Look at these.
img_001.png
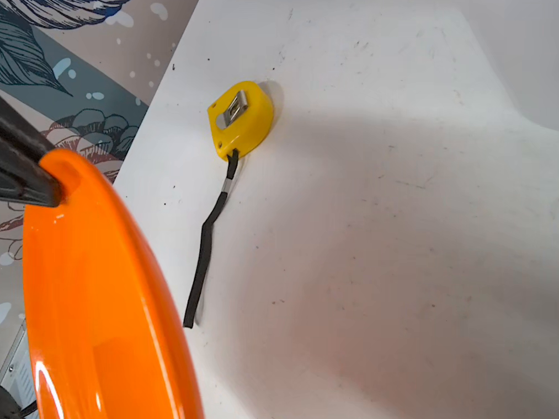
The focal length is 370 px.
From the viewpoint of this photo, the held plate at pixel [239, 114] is 312 millimetres away.
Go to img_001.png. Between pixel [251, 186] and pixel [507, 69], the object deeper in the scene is pixel [251, 186].
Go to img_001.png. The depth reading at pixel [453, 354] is 189 millimetres.
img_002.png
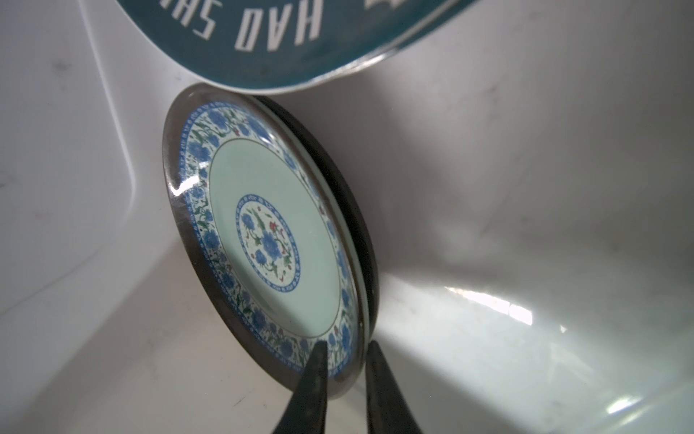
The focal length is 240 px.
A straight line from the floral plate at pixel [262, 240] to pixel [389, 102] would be 97 millimetres long.
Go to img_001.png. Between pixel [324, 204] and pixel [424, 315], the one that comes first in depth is pixel [424, 315].
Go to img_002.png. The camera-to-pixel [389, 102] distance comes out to 78 millimetres.
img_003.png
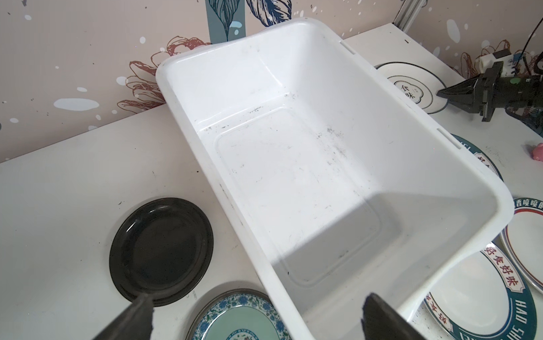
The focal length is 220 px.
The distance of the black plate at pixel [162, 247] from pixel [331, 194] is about 301 millimetres.
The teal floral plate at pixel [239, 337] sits 302 millimetres from the camera.
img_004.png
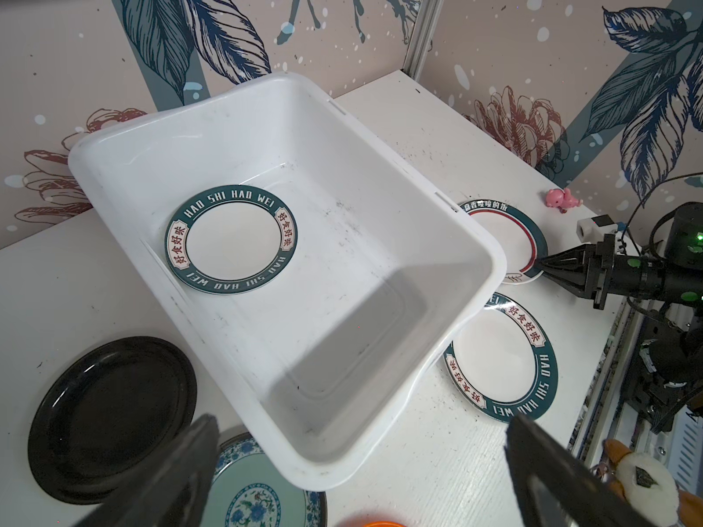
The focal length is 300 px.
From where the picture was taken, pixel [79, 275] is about 407 millimetres away.
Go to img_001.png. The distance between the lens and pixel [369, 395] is 200 millimetres.
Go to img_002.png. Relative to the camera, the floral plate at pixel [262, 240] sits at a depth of 137 millimetres.
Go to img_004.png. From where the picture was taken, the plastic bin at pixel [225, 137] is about 440 millimetres away.
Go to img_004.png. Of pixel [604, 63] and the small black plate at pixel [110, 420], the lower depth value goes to the small black plate at pixel [110, 420].
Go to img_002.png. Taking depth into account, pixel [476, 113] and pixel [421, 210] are 34 millimetres apart.
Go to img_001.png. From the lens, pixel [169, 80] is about 459 millimetres away.
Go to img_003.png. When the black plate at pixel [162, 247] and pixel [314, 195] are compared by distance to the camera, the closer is the black plate at pixel [162, 247].
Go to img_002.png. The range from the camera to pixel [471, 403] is 112 millimetres.
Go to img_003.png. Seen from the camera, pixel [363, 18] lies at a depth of 691 millimetres.
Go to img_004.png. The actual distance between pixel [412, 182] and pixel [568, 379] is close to 370 millimetres.
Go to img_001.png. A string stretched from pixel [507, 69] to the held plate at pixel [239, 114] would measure 189 millimetres.
